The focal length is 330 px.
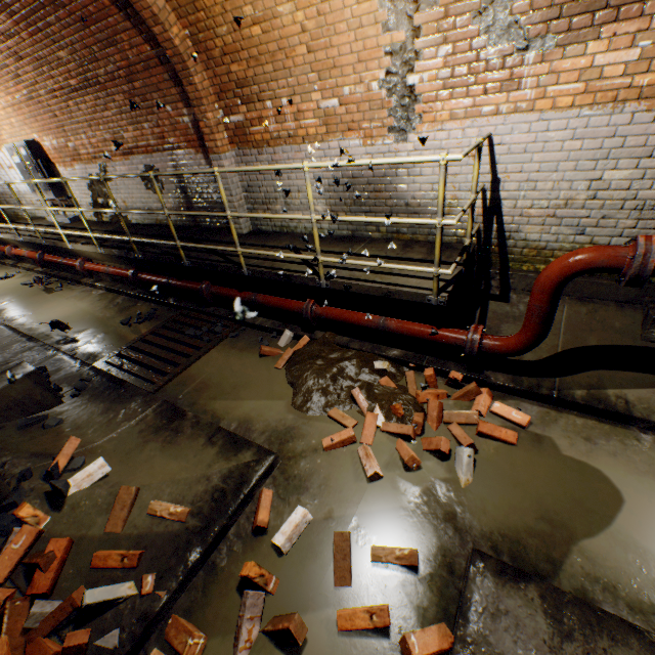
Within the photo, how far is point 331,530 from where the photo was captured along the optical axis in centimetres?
248

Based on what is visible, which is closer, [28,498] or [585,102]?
[28,498]

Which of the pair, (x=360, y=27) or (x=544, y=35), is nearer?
(x=544, y=35)

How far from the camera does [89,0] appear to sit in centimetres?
429

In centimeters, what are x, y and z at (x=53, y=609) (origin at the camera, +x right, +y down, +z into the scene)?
(-172, 177, 206)

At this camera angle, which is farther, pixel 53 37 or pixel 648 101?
pixel 53 37

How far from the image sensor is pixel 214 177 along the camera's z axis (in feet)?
18.7

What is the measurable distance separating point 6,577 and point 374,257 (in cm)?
426

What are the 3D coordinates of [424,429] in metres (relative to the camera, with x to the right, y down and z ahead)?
(0.92, 0.97, 3.13)

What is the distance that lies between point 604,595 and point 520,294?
9.65 feet

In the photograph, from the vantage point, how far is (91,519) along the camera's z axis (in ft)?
8.23

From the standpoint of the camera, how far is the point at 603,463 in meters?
2.65

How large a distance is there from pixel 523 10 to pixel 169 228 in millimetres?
6442

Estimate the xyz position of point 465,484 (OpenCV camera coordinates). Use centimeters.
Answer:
(111, 127, 264)

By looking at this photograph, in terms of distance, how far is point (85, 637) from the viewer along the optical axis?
6.41 ft

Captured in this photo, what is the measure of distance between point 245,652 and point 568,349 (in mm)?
3836

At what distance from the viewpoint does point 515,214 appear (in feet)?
12.3

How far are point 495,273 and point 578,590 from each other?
10.3 feet

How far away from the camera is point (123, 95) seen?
5.59 metres

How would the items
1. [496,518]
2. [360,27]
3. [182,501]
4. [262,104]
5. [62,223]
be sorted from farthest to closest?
1. [62,223]
2. [262,104]
3. [360,27]
4. [182,501]
5. [496,518]

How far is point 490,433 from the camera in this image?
9.60 feet

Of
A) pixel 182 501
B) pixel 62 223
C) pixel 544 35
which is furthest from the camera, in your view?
pixel 62 223

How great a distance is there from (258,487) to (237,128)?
491 cm
